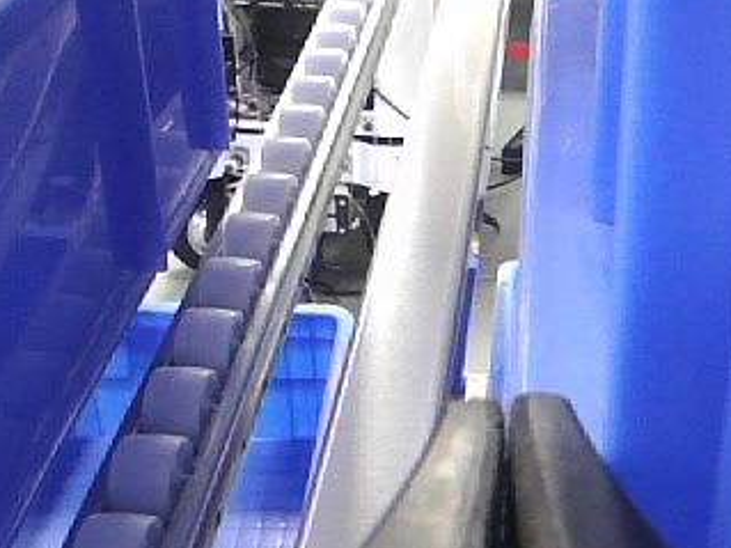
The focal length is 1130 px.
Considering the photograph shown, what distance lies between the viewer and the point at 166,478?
0.405m

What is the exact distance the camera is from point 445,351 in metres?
0.414

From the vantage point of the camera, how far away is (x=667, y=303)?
11.7cm

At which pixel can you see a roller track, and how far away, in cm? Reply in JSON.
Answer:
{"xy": [209, 374], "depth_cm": 42.2}

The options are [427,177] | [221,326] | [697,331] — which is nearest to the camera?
[697,331]

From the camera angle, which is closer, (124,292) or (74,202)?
(74,202)

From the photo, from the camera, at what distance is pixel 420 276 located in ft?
1.515

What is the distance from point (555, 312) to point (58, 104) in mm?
233

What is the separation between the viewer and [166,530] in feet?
1.316

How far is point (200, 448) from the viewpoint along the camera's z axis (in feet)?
1.362

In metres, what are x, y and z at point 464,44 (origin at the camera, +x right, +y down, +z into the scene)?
(0.057, -0.134, 0.649)

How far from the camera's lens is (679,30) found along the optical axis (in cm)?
10.9

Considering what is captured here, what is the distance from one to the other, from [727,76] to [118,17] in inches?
12.81

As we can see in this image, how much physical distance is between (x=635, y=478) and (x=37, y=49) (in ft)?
0.905

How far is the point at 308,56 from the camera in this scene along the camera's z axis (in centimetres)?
64.8

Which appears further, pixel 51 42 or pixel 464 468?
pixel 51 42

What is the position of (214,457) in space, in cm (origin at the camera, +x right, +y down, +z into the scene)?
(-5.3, 6.5, 41.8)
